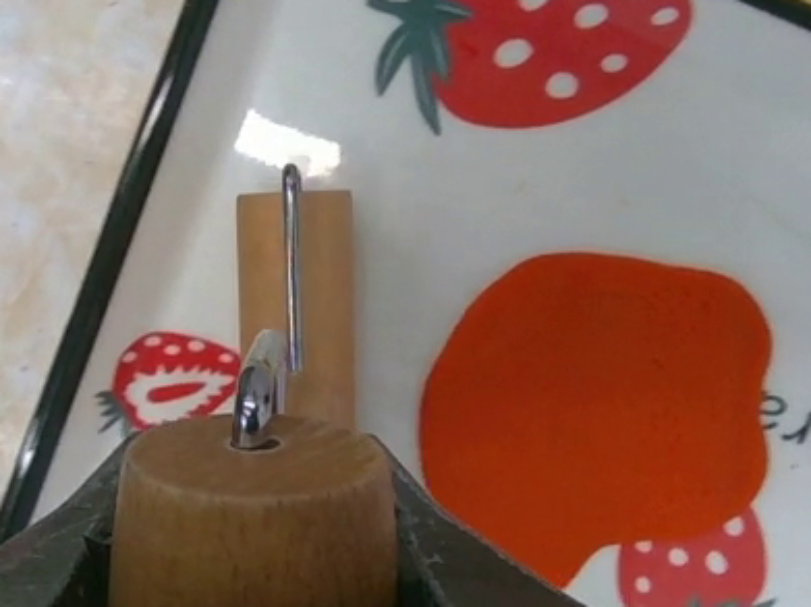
(1) What's the grasp width for the dough @ (596, 402) in centimetres? Tell me briefly.
Solution: roughly 10.2 cm
(2) depth of the small roller @ (295, 297)
(Unit: centimetres) Tell me briefly.
Solution: Estimated at 24.0 cm.
